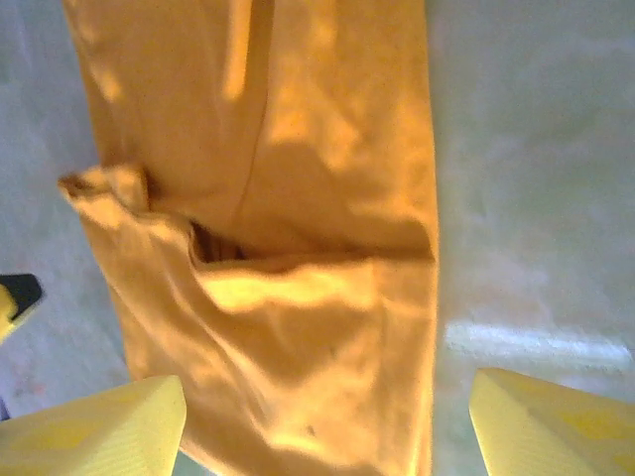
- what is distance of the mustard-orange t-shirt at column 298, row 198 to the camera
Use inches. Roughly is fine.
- 7 in
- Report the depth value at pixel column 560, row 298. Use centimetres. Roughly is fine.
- 14 cm
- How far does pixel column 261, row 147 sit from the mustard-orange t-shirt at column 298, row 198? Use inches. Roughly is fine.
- 1 in
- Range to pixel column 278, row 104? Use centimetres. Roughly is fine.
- 16 cm
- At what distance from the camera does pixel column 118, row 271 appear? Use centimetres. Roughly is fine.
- 27 cm
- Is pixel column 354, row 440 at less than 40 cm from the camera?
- Yes
